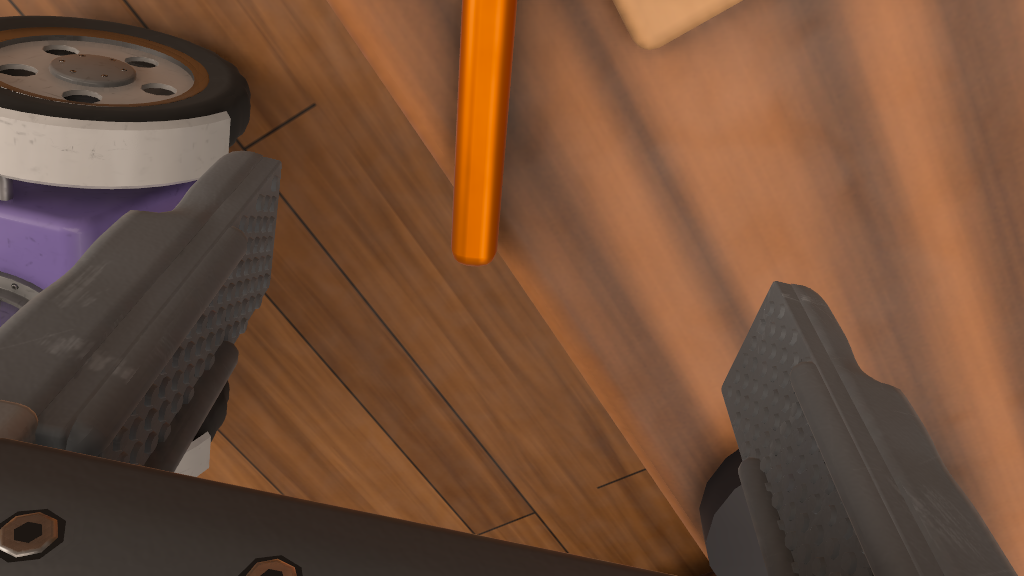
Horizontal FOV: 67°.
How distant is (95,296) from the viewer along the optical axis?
3.77 inches

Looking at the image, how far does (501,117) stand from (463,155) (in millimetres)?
17

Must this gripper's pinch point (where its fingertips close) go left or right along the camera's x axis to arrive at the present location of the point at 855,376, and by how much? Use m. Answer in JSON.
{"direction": "right", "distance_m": 0.054}

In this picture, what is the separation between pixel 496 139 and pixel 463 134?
0.41 inches

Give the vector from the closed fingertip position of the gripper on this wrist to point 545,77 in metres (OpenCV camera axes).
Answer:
(0.010, -0.066, 0.095)

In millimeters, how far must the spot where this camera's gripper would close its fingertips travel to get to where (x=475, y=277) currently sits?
1038

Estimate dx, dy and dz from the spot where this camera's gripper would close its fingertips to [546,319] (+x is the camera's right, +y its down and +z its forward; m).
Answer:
(0.012, 0.013, 0.149)

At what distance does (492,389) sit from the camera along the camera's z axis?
1299mm

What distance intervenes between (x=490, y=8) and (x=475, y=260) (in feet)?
0.272

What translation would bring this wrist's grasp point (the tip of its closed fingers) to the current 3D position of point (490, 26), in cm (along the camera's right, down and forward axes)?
(-0.7, -7.5, 7.2)

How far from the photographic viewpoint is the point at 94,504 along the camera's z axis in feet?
0.197

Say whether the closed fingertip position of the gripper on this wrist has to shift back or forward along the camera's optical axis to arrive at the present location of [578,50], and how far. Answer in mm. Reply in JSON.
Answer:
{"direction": "forward", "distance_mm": 90}

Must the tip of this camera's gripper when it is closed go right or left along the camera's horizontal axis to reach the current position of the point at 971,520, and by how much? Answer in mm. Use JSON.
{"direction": "right", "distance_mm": 58}

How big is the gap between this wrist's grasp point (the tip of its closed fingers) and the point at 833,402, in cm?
6.2

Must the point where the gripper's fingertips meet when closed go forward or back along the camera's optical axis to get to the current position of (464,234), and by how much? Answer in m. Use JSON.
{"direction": "forward", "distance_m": 0.107}

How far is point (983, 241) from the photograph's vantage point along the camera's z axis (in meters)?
0.271

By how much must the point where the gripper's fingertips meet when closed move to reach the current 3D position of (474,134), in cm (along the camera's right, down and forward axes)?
(-1.3, -4.7, 8.9)

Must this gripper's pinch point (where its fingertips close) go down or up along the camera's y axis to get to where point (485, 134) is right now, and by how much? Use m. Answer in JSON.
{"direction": "up", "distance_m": 0.047}

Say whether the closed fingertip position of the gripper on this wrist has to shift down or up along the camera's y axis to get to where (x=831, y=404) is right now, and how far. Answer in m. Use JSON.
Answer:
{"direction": "down", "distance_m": 0.019}

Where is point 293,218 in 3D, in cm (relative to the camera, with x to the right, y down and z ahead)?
(-32.4, -10.3, 115.2)
